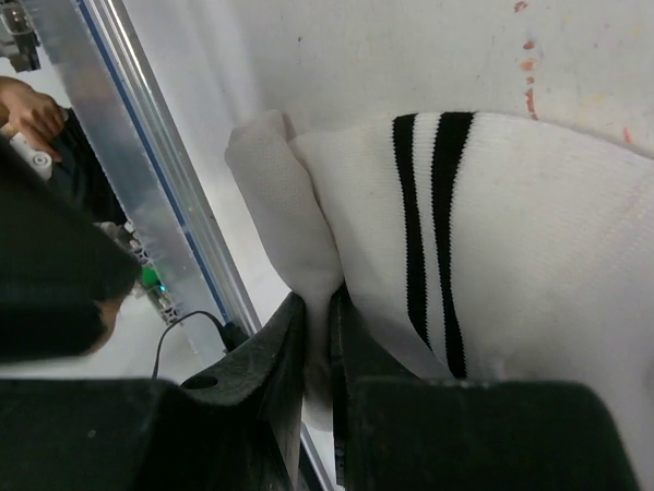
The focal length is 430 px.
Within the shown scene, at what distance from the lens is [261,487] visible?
6.7 cm

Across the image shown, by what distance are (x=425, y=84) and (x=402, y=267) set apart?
0.143 feet

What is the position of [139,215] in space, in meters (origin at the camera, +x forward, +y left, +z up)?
(0.565, 0.246, 0.039)

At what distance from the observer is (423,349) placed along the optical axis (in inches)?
4.43

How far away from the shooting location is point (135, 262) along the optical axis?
0.10 metres

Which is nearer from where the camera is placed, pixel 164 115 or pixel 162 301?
pixel 164 115

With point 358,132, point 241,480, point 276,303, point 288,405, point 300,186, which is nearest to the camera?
point 241,480

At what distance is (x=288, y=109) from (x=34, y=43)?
0.90m

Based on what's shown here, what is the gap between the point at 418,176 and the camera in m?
0.09

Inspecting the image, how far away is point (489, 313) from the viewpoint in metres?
0.09

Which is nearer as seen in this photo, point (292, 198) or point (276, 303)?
point (292, 198)

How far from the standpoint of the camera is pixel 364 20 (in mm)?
87

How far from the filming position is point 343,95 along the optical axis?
10.4 centimetres

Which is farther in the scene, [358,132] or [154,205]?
[154,205]

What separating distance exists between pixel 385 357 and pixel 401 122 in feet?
0.16

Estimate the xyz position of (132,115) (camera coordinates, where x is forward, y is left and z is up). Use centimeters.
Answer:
(30.1, 13.6, 9.2)

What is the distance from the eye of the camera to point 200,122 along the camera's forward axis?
0.20 m

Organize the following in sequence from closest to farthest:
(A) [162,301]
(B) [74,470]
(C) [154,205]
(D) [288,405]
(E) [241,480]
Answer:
(B) [74,470], (E) [241,480], (D) [288,405], (C) [154,205], (A) [162,301]

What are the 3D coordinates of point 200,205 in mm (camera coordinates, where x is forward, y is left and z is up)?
(272, 80, 25)

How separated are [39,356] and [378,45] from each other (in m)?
0.11

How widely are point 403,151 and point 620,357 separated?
5.4 cm

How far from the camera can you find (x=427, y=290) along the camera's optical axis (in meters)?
0.10
